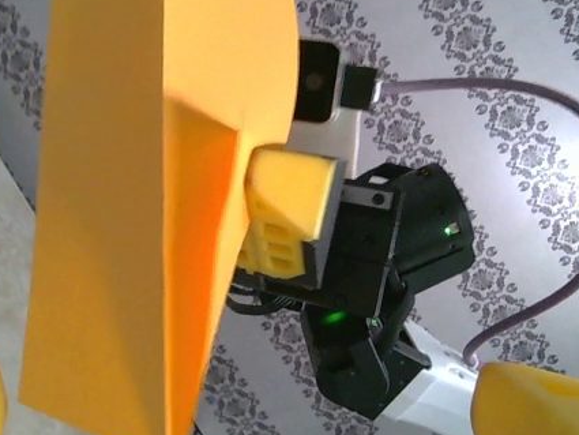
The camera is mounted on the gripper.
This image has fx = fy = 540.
Compute the depth of the spot at pixel (371, 288) in camera coordinates.
(A) 2.9 inches
(B) 6.5 inches
(C) 4.3 inches
(D) 9.8 inches
Answer:
D
Depth estimate for the spot at pixel (435, 254), please.
(A) 6.5 inches
(B) 13.3 inches
Answer:
B
The spot at pixel (106, 330) — depth?
(A) 1.8 inches
(B) 2.7 inches
(C) 4.0 inches
(D) 6.0 inches
Answer:
D
Distance of the spot at pixel (165, 101) from the lens?
(A) 3.7 inches
(B) 5.7 inches
(C) 8.8 inches
Answer:
B
